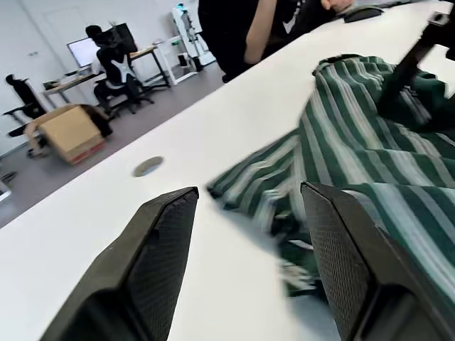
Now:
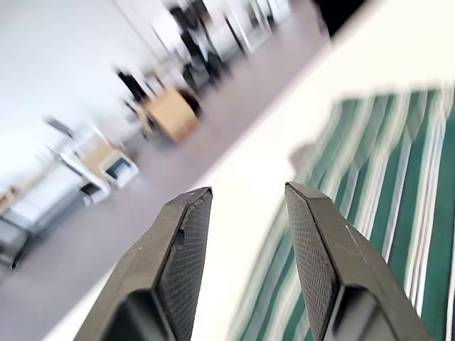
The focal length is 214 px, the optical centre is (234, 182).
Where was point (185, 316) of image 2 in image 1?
on the gripper
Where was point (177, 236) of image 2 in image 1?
on the gripper
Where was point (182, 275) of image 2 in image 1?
on the gripper
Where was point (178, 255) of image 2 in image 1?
on the gripper
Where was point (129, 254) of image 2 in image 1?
on the gripper
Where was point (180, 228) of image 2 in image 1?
on the gripper
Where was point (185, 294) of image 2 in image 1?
on the gripper
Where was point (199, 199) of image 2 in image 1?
on the gripper
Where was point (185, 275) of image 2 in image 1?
on the gripper
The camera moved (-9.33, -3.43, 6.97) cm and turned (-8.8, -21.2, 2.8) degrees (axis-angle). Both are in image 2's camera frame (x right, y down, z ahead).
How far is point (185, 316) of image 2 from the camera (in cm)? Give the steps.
Match in image 1: it moves with the camera, so can't triangulate
Estimated depth ≈ 6.7 cm
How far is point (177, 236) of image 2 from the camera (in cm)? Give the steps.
Match in image 1: it moves with the camera, so can't triangulate
Estimated depth ≈ 6.3 cm
